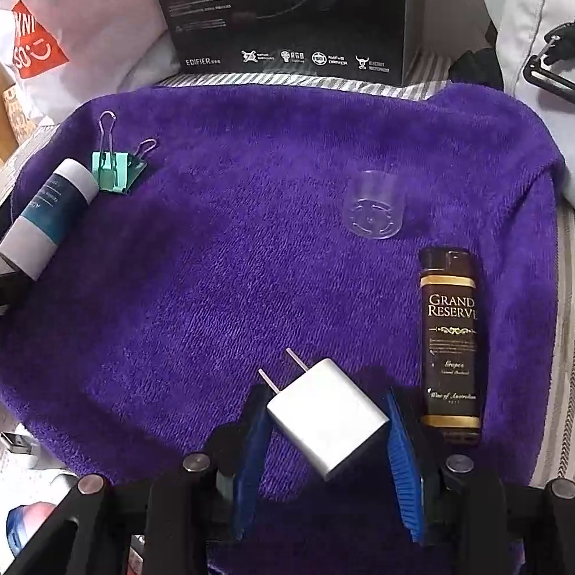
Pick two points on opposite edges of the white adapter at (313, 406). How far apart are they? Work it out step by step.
Physical size: about 2.6 cm
Opposite edges: (284, 432), (348, 376)
Size in the image = sqrt((348 - 284)^2 + (432 - 376)^2) = 85 px
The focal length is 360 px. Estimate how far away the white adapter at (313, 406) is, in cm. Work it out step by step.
Distance from the camera = focal length * physical size / size in the image = 360 * 2.6 / 85 = 11.0 cm
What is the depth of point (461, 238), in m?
0.152
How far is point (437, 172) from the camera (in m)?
0.167
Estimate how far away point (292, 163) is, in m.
0.187
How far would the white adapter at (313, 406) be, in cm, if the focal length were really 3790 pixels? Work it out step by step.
Distance from the camera = focal length * physical size / size in the image = 3790 * 2.6 / 85 = 115.9 cm
